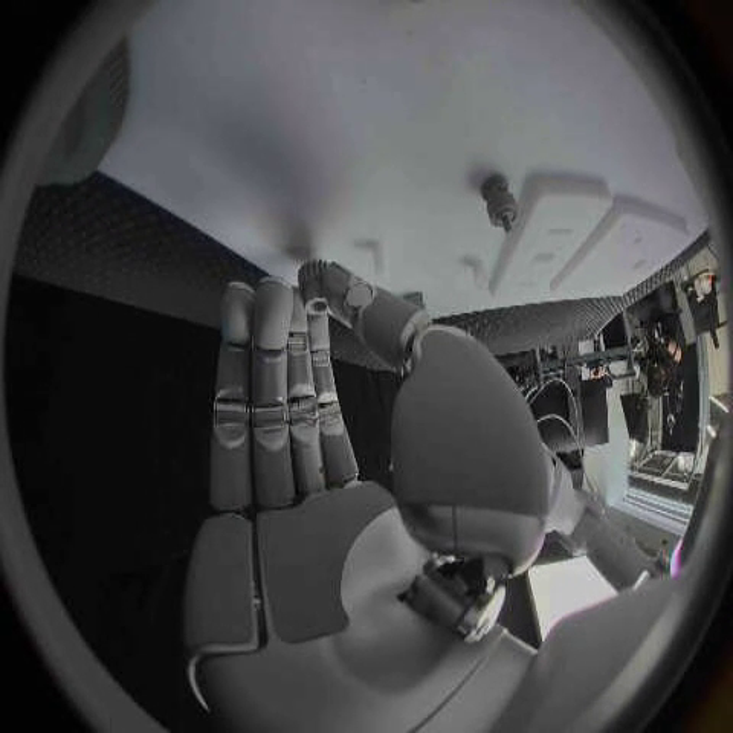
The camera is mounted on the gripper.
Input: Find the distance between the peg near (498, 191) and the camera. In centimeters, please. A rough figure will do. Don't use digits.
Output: seven centimetres
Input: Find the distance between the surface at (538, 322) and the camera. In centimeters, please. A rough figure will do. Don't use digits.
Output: twenty-six centimetres
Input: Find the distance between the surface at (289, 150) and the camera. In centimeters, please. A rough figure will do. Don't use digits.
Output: six centimetres
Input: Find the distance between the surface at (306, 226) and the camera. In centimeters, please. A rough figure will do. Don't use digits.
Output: ten centimetres
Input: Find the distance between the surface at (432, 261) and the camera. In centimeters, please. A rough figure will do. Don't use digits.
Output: thirteen centimetres
